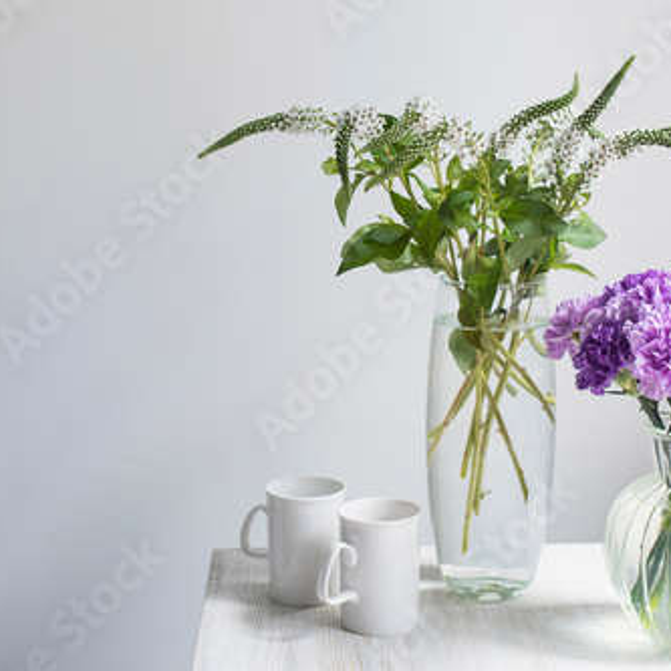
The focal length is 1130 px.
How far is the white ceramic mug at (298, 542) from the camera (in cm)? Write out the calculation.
Endpoints: (293, 476), (293, 607)
Physical size ≈ 13.3 cm
Apparent size = 607 − 476 = 131 px
Distance from the camera = focal length × physical size / apparent size = 1130 × 13.3 / 131 = 114.7 cm
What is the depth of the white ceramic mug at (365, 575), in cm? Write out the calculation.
Endpoints: (367, 497), (367, 636)
Physical size ≈ 13.5 cm
Apparent size = 636 − 497 = 139 px
Distance from the camera = focal length × physical size / apparent size = 1130 × 13.5 / 139 = 109.7 cm
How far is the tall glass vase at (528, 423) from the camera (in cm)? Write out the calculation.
Endpoints: (504, 287), (504, 600)
Physical size ≈ 31.5 cm
Apparent size = 600 − 287 = 313 px
Distance from the camera = focal length × physical size / apparent size = 1130 × 31.5 / 313 = 113.7 cm
